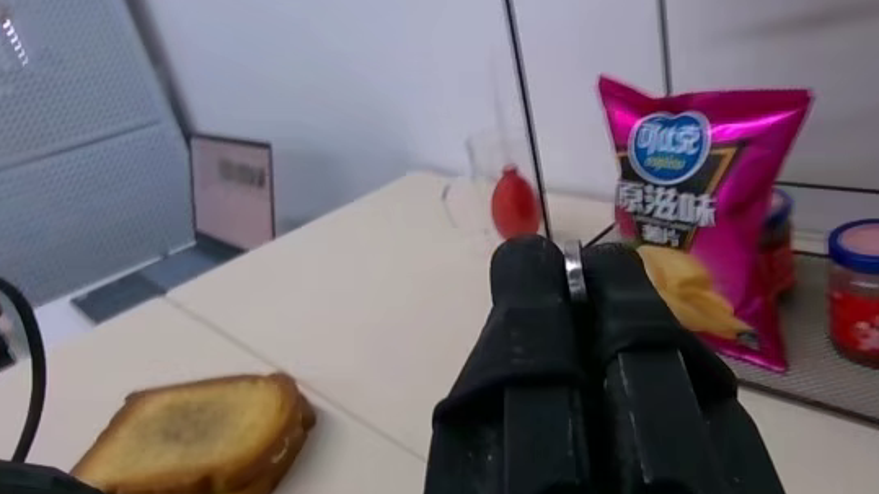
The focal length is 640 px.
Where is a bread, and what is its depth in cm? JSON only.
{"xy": [186, 444], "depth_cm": 40.8}
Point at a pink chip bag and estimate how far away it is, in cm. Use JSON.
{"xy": [700, 155], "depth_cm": 38.8}
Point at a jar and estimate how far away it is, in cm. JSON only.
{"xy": [878, 256], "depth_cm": 37.8}
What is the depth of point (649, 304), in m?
0.08
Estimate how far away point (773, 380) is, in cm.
41.1
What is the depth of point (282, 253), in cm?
77.5
